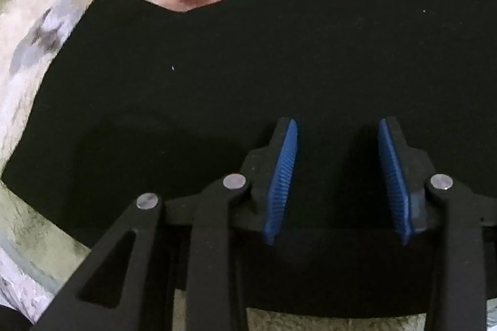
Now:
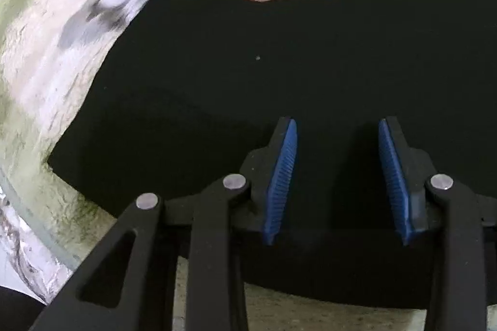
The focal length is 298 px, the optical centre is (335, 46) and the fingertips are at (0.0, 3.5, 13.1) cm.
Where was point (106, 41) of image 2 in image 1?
[43, 64]
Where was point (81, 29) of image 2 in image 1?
[26, 54]
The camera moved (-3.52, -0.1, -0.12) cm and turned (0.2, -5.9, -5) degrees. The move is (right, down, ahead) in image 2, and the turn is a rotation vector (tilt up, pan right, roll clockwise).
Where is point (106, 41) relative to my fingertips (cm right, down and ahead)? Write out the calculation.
Same point in image 1: (43, 64)
Lens distortion: too large to triangulate
Depth by eye ≈ 13.7 cm
Right of the camera ≈ -13.4 cm
Down from the camera ≈ -0.3 cm
Offset = (right, down, depth) - fingertips = (-13.4, -0.3, 13.7) - (0.0, 3.5, 13.1) = (-13.4, -3.8, 0.6) cm
Between the fingers? no
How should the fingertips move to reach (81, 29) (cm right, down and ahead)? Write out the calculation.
Same point in image 1: (26, 54)
Lens distortion: too large to triangulate
Depth by eye ≈ 14.8 cm
Right of the camera ≈ -17.4 cm
Down from the camera ≈ -1.2 cm
Offset = (right, down, depth) - fingertips = (-17.4, -1.2, 14.8) - (0.0, 3.5, 13.1) = (-17.4, -4.7, 1.7) cm
Between the fingers? no
